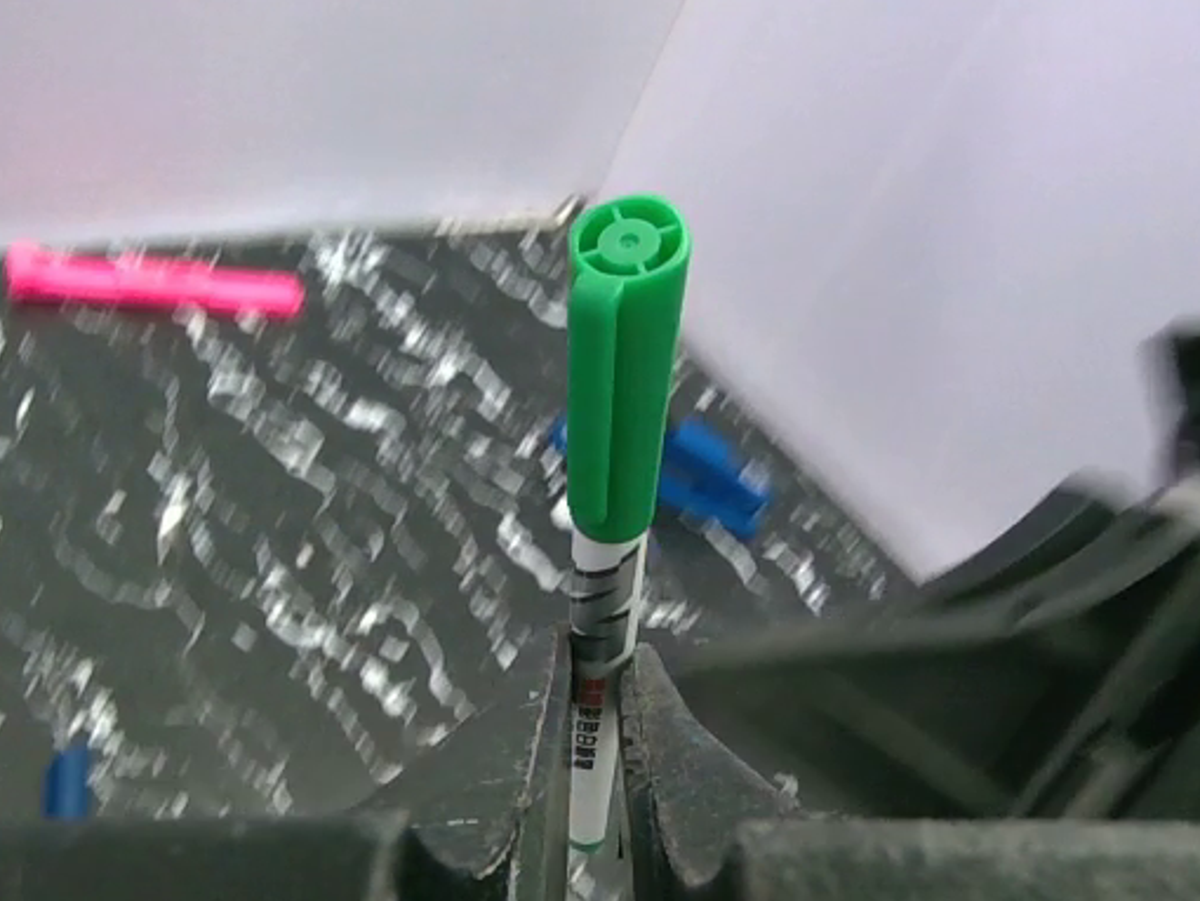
Work out how far the green cap @ (631, 243) is from the camera's viewpoint. Tell me briefly. It's about 91 millimetres away.
How much is the width of the green cap @ (631, 243)? Tell me briefly. About 11 millimetres, judging by the image.
